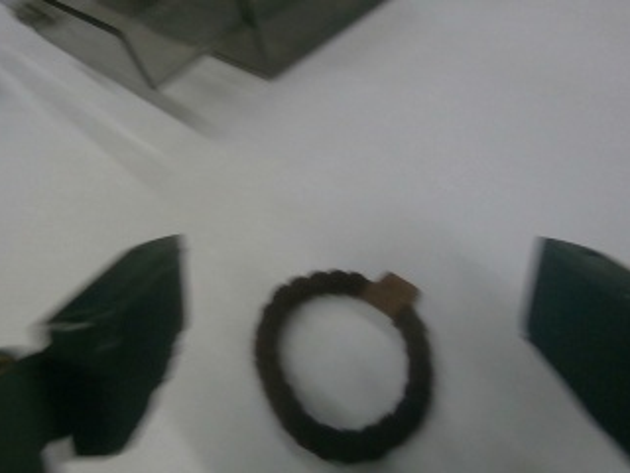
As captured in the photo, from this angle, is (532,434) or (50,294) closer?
(532,434)

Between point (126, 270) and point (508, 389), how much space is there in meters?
0.116

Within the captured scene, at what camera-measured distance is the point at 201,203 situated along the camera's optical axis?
0.200 metres

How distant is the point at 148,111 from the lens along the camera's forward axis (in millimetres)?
255

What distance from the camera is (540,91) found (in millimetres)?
213

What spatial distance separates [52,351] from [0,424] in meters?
0.011

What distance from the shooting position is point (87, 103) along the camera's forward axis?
271 mm

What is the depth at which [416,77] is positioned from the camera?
9.27 inches

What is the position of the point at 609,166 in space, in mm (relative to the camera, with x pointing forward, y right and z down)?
(178, 123, -29)

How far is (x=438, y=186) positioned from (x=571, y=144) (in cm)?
6.3

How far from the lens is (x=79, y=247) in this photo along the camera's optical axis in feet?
0.640

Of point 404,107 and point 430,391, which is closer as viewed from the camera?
point 430,391

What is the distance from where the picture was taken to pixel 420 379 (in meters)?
0.134

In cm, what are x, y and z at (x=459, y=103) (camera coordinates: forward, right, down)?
(21.7, 7.3, -6.8)

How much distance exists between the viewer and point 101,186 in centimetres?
21.9

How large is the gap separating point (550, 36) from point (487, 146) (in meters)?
0.101

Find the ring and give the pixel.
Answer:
(343, 365)

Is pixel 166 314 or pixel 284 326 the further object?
pixel 284 326
